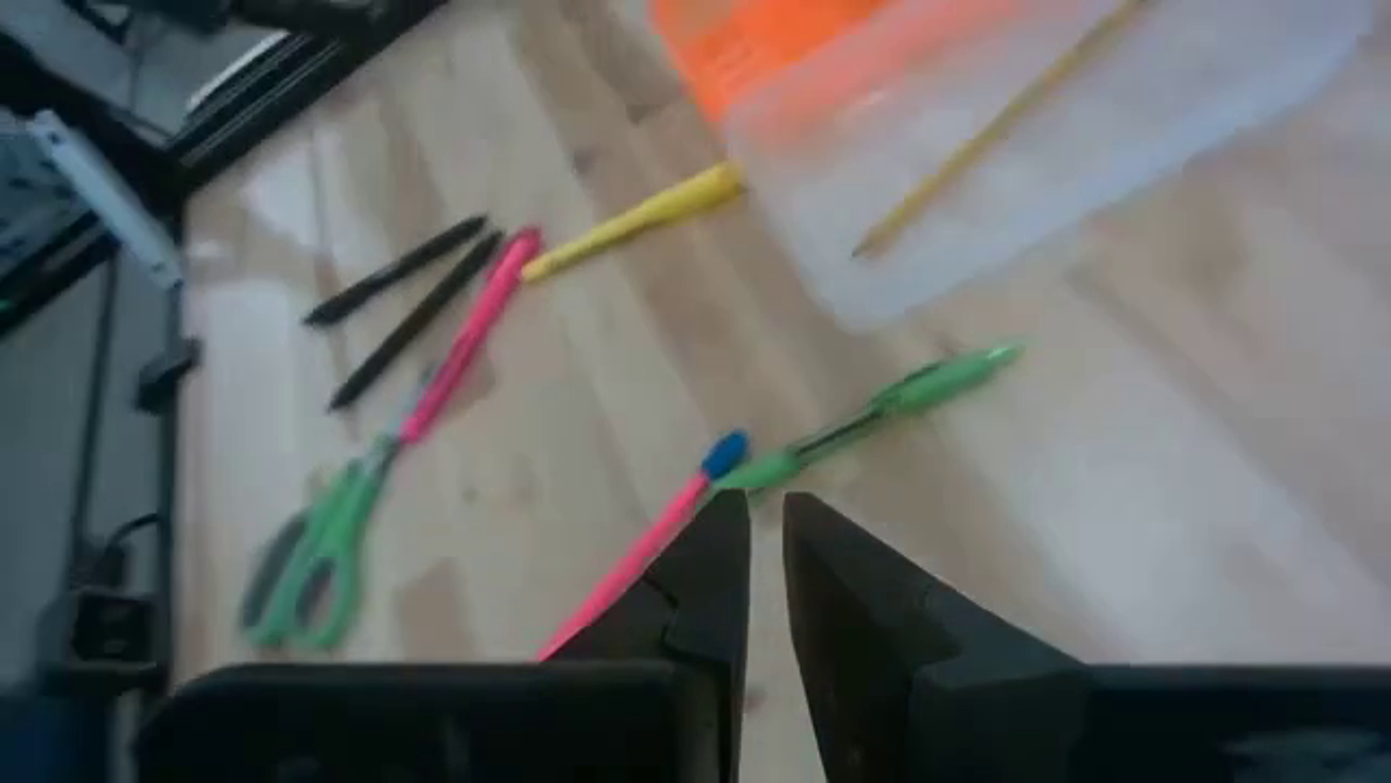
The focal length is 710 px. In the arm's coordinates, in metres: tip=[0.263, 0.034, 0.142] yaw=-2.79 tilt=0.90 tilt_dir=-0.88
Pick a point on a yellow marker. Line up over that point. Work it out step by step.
Yellow marker: at (718, 183)
Going straight down, the gripper lands at: (913, 651)
Offset right in the image ≈ -0.067 m
Offset up in the image ≈ 0.231 m
Image right, in the arm's axes = (cos(yaw), sin(yaw)) = (cos(-2.79), sin(-2.79)) = (-0.939, -0.344)
Image up, in the arm's axes = (-sin(yaw), cos(yaw)) = (0.344, -0.939)
Move = offset right × image right + offset up × image up = -0.067 × (-0.939, -0.344) + 0.231 × (0.344, -0.939) = (0.142, -0.194) m
Goal = tip + move = (0.263, 0.034) + (0.142, -0.194) = (0.405, -0.160) m
Distance to move = √(0.142² + (-0.194)²) = 0.240 m
Lined up already (within 0.02 m)? 0.240 ≥ 0.02, so no
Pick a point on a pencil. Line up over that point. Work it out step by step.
Pencil: at (379, 359)
Going straight down, the gripper lands at: (913, 651)
Offset right in the image ≈ -0.282 m
Offset up in the image ≈ 0.173 m
Image right, in the arm's axes = (cos(yaw), sin(yaw)) = (cos(-2.79), sin(-2.79)) = (-0.939, -0.344)
Image up, in the arm's axes = (-sin(yaw), cos(yaw)) = (0.344, -0.939)
Move = offset right × image right + offset up × image up = -0.282 × (-0.939, -0.344) + 0.173 × (0.344, -0.939) = (0.324, -0.065) m
Goal = tip + move = (0.263, 0.034) + (0.324, -0.065) = (0.587, -0.031) m
Distance to move = √(0.324² + (-0.065)²) = 0.330 m
Lined up already (within 0.02 m)? 0.330 ≥ 0.02, so no
